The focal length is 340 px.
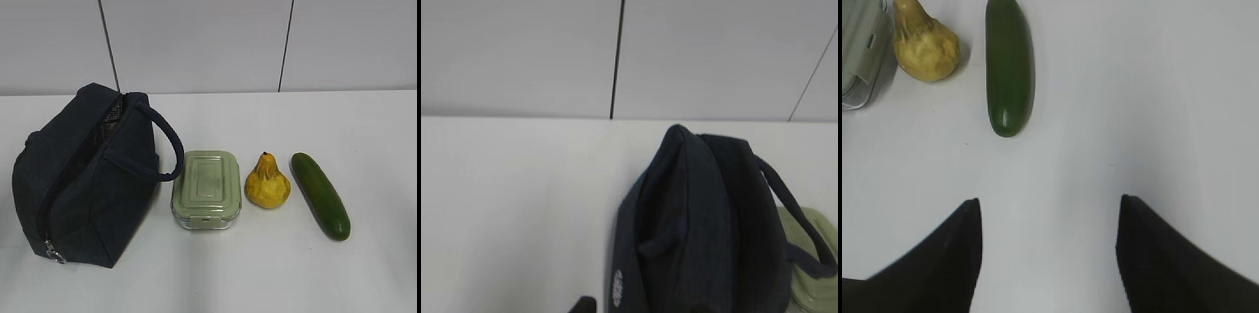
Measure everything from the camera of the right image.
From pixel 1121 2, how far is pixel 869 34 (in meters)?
0.280

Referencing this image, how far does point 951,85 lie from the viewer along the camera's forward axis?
1.277ft

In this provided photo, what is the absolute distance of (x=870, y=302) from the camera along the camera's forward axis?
0.063m

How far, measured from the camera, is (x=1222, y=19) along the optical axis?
0.384 m

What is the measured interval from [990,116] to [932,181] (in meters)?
0.088

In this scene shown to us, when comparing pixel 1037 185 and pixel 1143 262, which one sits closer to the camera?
pixel 1143 262

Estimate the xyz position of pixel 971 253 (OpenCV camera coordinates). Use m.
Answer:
(-0.023, 0.029, 0.104)

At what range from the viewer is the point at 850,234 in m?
0.344

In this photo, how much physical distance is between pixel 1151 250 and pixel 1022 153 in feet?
0.898

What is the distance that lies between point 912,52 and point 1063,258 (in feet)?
0.812

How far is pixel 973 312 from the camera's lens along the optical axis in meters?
0.311

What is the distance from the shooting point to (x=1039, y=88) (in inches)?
14.88

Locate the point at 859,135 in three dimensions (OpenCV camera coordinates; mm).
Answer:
(-207, -23, 379)

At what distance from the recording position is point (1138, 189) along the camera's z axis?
0.331 metres

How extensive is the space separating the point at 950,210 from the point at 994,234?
0.166 ft

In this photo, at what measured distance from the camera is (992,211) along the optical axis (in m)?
0.338

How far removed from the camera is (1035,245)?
1.063 ft

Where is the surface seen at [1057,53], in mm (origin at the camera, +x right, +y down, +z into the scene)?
(9, -117, 391)

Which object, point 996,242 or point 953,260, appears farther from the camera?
point 996,242

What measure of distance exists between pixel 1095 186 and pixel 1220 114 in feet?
0.480

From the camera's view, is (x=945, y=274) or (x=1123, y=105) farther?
(x=1123, y=105)
